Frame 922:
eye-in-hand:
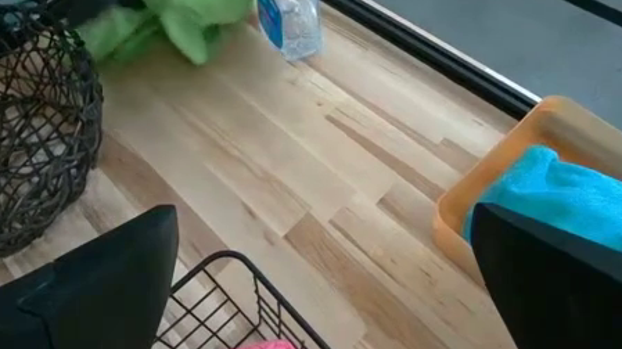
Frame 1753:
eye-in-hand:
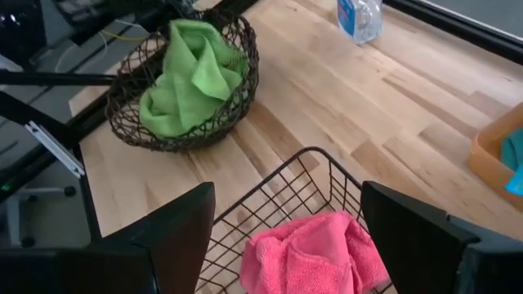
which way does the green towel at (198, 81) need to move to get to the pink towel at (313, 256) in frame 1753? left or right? Right
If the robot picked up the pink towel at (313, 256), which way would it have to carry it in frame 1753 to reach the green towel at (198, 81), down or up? Up
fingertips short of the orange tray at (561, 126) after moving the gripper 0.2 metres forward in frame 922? Yes
